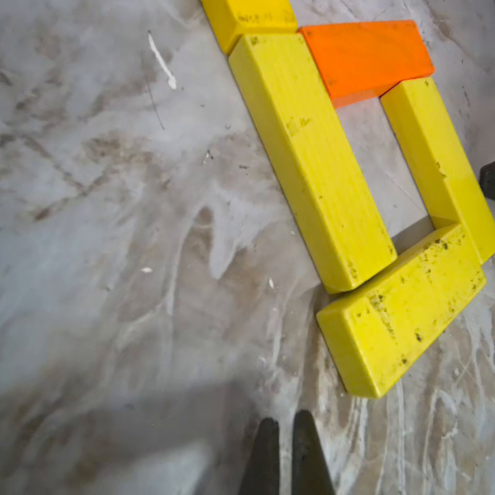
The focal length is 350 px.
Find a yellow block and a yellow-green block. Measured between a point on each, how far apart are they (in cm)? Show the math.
Yellow block: at (274, 69), depth ≈ 12.1 cm
Yellow-green block: at (381, 325), depth ≈ 11.8 cm
Difference in the image plane ≈ 9.0 cm
Depth difference = 12.1 - 11.8 = 0.3 cm
Distance = √(difference in the image plane² + depth difference²) = √(9.0² + 0.3²) = 9.0 cm
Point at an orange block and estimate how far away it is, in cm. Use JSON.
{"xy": [368, 56], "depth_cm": 15.5}
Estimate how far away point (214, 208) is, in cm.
11.2
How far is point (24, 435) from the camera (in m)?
0.074
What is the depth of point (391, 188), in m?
0.165
